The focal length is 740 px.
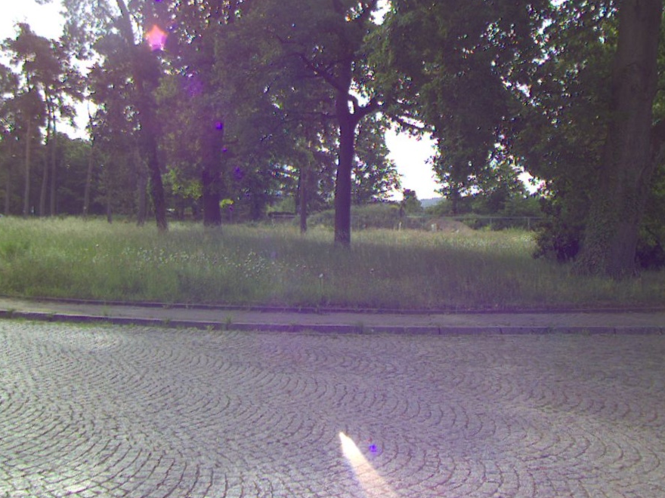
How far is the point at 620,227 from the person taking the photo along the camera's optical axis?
17775 millimetres

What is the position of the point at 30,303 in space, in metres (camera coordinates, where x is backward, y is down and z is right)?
(-11.89, 0.87, -4.98)

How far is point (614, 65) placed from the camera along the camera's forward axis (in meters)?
16.9

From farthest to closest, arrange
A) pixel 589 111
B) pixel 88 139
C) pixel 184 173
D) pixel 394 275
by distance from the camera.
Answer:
pixel 184 173 → pixel 88 139 → pixel 589 111 → pixel 394 275

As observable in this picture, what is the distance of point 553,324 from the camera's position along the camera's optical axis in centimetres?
1177

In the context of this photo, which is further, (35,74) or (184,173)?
(35,74)

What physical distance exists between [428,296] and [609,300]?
3.38 metres

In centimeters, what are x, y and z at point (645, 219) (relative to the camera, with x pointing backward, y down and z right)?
(-2145, -80, 855)

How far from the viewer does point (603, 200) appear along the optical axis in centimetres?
1782

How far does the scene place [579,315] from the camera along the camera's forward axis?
1248cm

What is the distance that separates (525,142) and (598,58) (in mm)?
3488

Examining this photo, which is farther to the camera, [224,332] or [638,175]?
[638,175]

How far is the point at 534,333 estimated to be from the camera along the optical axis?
425 inches

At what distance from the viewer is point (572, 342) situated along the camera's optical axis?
990 cm

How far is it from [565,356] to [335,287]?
5141mm

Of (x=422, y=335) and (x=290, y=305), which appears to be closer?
(x=422, y=335)

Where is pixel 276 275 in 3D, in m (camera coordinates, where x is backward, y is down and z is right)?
(-13.50, 0.45, -1.05)

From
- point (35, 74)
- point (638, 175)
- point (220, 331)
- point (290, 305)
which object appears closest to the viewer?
point (220, 331)

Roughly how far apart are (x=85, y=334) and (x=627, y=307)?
366 inches

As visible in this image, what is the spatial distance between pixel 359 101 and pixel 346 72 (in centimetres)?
120

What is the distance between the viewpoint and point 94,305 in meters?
11.9

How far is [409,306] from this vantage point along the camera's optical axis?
1266cm

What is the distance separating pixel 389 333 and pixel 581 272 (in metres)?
7.25
